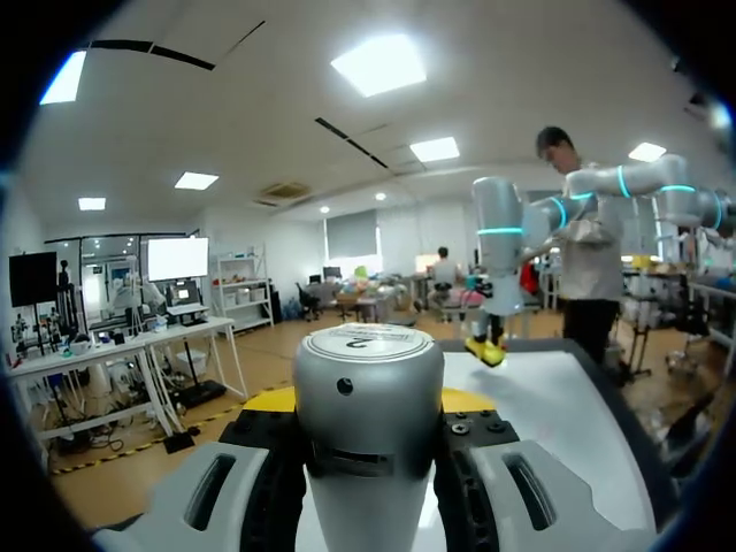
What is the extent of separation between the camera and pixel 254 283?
4534 mm

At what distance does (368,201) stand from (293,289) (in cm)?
273.4

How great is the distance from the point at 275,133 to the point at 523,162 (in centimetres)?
365.7

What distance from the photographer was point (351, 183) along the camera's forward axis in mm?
4264

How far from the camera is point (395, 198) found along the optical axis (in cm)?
500.5

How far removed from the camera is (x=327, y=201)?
477.2 centimetres

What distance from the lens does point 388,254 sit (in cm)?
556.2

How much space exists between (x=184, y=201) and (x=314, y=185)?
2.58m

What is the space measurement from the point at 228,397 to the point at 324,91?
2.93 meters

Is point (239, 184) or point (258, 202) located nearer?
point (239, 184)

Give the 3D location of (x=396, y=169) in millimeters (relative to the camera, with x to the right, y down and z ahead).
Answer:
(372, -1912, 3732)

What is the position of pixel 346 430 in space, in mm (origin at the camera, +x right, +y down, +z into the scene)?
(-8, 46, 66)

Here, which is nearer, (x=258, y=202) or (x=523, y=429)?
(x=523, y=429)

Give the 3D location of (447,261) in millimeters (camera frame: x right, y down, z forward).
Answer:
(1318, -406, 4189)

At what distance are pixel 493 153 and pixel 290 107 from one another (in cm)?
289.5

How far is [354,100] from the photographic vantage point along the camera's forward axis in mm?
1838

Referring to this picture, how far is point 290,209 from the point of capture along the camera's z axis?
16.457ft

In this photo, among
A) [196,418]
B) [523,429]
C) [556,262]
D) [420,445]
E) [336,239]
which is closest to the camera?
[420,445]

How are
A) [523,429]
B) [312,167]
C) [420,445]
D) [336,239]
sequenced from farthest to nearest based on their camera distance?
[336,239] → [312,167] → [523,429] → [420,445]

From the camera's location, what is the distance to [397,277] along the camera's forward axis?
5322 millimetres

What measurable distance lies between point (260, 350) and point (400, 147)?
350.0cm

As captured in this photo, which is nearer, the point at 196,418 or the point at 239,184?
the point at 196,418

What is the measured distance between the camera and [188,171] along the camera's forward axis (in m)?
2.36
